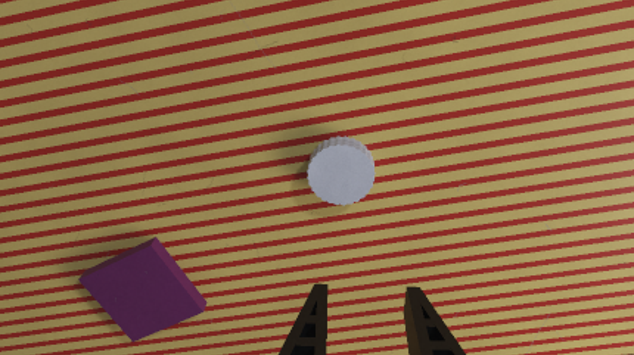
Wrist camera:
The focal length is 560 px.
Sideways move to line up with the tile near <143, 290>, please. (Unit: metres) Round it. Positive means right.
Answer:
-0.12
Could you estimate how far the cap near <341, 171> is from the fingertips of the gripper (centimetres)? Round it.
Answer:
12
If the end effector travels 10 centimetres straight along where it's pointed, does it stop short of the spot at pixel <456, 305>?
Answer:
Yep.
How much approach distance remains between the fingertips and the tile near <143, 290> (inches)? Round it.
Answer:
5
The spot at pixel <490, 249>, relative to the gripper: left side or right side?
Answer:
right
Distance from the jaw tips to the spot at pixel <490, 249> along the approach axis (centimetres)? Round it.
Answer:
12
